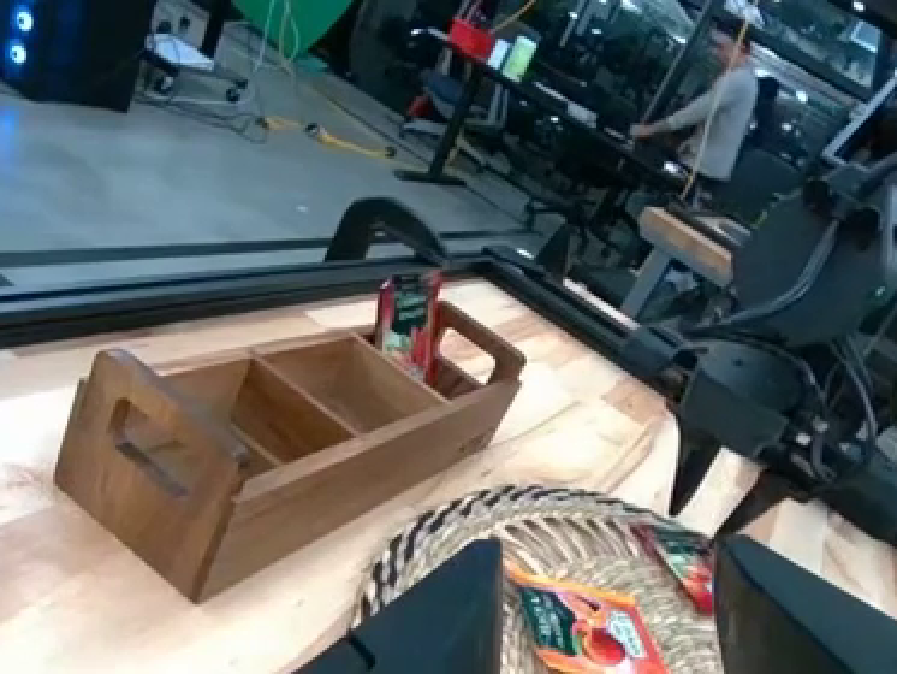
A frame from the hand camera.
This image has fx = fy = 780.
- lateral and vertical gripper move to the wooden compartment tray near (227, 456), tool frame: left by 0.12 m, down by 0.04 m
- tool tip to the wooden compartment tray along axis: 0.14 m
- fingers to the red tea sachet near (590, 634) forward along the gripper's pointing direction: 0.22 m
